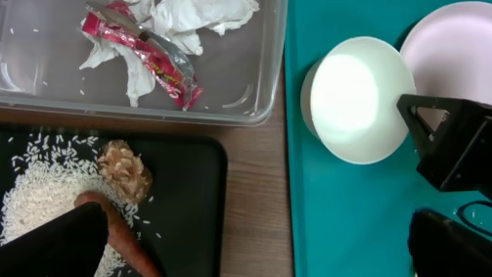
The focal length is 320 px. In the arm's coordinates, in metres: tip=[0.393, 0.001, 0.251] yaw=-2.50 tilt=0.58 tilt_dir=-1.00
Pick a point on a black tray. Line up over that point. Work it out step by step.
Black tray: at (185, 160)
Where the gripper would land: (246, 167)
Gap right in the image ~ -0.066 m
Gap up in the image ~ 0.008 m
Image right, in the arm's axes = (cos(yaw), sin(yaw)) = (cos(-2.50), sin(-2.50)) = (-0.801, -0.598)
Image up, in the arm's axes = (-sin(yaw), cos(yaw)) = (0.598, -0.801)
Move = gap right * image right + gap up * image up = -0.066 * (-0.801, -0.598) + 0.008 * (0.598, -0.801) = (0.058, 0.033) m
Target = tip + move = (0.393, 0.001) + (0.058, 0.033) = (0.451, 0.034) m
Length of the move = sqrt(0.058**2 + 0.033**2) = 0.067 m
Lined up to begin with (within 0.02 m)? 0.067 >= 0.02, so no
